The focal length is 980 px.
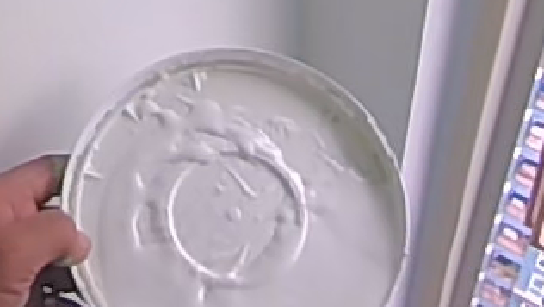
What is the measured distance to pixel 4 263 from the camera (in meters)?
0.42

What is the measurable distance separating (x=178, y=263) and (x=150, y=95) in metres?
0.09

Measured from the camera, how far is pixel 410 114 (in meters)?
0.73

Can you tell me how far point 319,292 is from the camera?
0.50 metres

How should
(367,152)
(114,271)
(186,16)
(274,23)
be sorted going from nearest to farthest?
(114,271), (367,152), (186,16), (274,23)

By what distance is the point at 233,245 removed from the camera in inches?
19.66

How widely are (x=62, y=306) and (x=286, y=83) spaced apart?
0.17 m

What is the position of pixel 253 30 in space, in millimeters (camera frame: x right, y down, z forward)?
(-13, -86, 684)

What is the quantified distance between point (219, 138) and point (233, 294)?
8.1 centimetres

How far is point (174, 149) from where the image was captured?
50.8cm

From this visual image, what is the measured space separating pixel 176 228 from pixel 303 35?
269mm

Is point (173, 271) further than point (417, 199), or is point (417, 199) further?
point (417, 199)

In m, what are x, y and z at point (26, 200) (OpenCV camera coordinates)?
(-0.119, 0.023, 0.472)

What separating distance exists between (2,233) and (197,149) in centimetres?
12.1

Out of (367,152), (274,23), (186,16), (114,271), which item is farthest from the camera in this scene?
(274,23)

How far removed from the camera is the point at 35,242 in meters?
0.43

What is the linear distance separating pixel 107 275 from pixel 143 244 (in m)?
0.02

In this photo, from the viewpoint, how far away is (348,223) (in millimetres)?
513

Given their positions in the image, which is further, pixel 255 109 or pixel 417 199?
pixel 417 199

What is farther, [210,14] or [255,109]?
[210,14]

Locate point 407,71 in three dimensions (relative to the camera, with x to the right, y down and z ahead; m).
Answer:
(0.095, -0.058, 0.702)

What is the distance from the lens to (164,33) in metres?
0.60

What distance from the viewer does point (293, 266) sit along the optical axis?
0.50m
